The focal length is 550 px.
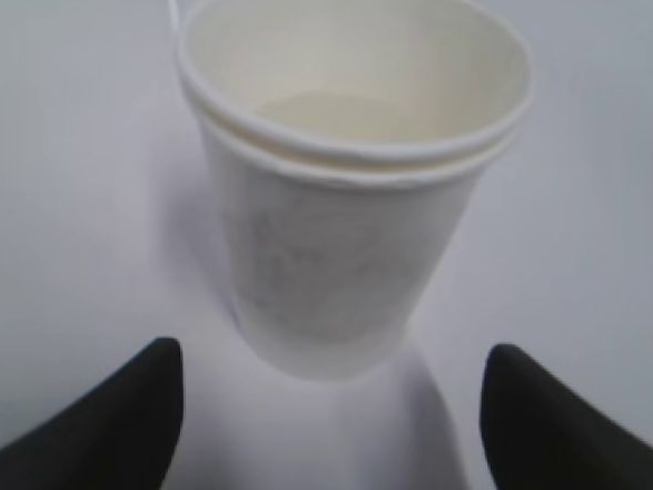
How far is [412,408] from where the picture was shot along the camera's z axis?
139 millimetres

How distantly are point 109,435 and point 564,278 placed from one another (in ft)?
0.474

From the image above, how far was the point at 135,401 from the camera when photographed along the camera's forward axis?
90mm

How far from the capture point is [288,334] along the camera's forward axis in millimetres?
131

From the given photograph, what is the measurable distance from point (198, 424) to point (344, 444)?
0.112 feet

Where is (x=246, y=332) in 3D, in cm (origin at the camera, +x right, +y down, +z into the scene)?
(-2.1, 2.3, 14.5)

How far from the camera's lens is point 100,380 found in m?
0.135

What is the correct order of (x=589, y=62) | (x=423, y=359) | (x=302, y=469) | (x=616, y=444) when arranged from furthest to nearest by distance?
(x=589, y=62)
(x=423, y=359)
(x=302, y=469)
(x=616, y=444)

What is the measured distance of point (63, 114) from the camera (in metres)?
0.213

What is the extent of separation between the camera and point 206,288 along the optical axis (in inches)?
6.24

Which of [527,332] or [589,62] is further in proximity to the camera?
[589,62]

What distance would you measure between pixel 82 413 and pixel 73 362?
0.061 meters

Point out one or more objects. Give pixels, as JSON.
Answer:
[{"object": "cup", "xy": [345, 219]}]

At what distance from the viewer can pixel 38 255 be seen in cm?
16.1

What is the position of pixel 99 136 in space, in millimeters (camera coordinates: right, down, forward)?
(-85, -41, 205)

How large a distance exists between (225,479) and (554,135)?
0.194 meters

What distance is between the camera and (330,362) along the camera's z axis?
13.8cm
